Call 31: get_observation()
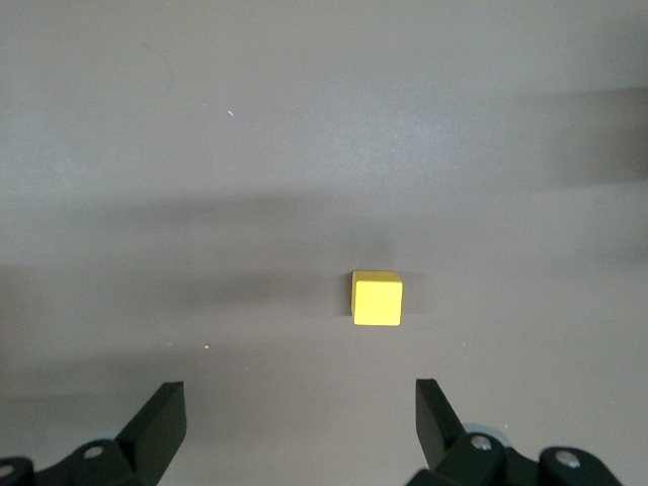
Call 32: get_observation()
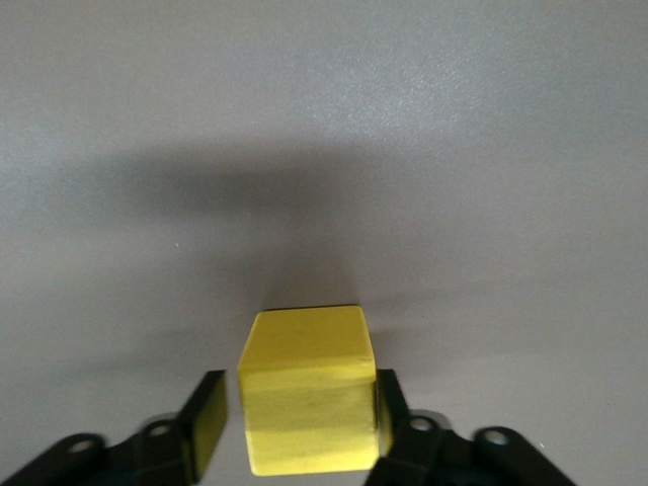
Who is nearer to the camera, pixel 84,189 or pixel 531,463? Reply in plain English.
Weighing pixel 84,189 against pixel 531,463 for camera distance, the nearer is pixel 531,463.

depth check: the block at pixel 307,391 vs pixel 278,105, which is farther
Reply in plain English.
Between the block at pixel 307,391 and pixel 278,105, the object deeper in the scene is pixel 278,105.

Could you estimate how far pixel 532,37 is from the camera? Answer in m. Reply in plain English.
Along the camera's viewing axis, pixel 532,37 is 0.155 metres out.

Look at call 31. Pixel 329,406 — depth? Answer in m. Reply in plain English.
Pixel 329,406 appears at a camera distance of 0.489 metres.

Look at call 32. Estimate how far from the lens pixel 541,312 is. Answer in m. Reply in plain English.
In camera coordinates, pixel 541,312 has a depth of 0.185 metres.

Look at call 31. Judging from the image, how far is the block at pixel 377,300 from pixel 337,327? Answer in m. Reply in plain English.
Between the block at pixel 377,300 and pixel 337,327, the distance is 0.079 metres.

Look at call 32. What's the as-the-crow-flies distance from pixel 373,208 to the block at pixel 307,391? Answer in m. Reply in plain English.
Going straight from pixel 373,208 to the block at pixel 307,391 covers 0.081 metres.

